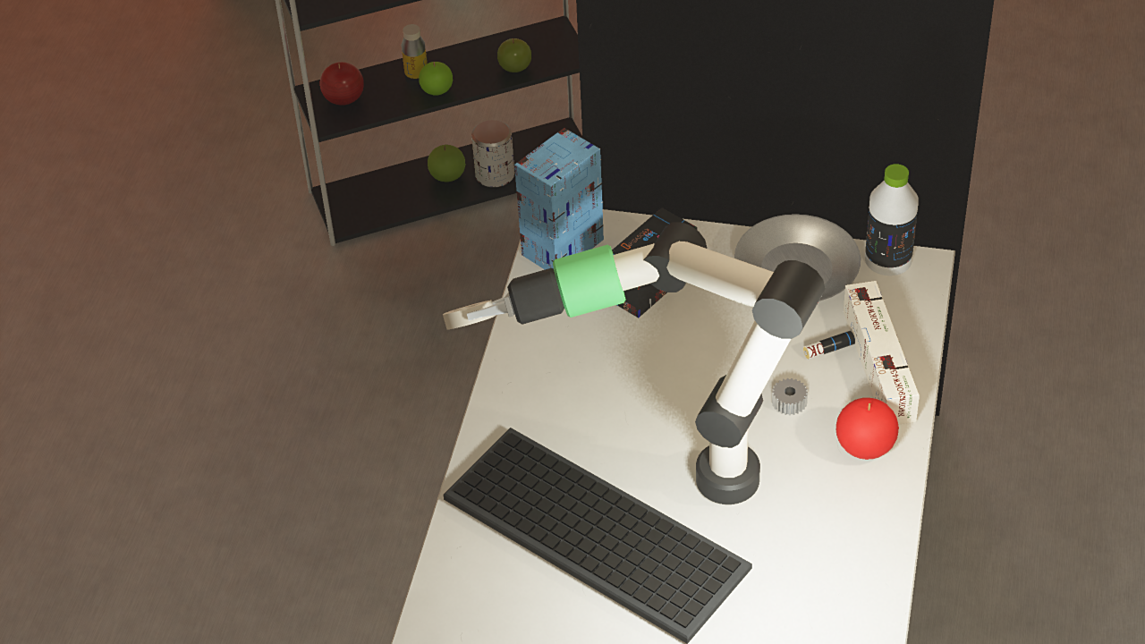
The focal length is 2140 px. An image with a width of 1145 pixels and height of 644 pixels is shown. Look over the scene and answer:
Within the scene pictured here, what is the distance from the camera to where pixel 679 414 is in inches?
104.55

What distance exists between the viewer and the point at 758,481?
8.383 ft

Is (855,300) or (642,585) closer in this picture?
(642,585)

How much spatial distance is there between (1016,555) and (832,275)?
821 millimetres

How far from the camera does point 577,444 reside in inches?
103.51

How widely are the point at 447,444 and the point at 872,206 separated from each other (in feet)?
3.624

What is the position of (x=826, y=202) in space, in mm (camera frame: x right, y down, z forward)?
(393, -184, 3305)

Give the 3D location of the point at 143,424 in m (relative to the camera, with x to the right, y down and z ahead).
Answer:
(-0.733, 0.175, 3.660)

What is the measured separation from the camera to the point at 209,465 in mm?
3591

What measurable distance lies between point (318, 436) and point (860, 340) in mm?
1238

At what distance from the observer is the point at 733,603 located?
8.059 ft

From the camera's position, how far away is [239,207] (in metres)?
4.023

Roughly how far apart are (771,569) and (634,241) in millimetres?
501

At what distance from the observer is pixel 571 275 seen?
255.0 centimetres

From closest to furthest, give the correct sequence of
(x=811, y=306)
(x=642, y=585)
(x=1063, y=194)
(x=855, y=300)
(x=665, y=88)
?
(x=811, y=306), (x=642, y=585), (x=855, y=300), (x=665, y=88), (x=1063, y=194)

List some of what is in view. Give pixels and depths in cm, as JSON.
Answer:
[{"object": "plate", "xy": [803, 246], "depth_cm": 284.4}, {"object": "battery", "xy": [829, 344], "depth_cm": 270.4}]

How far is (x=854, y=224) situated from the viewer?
10.910ft

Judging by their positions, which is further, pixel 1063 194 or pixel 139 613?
pixel 1063 194
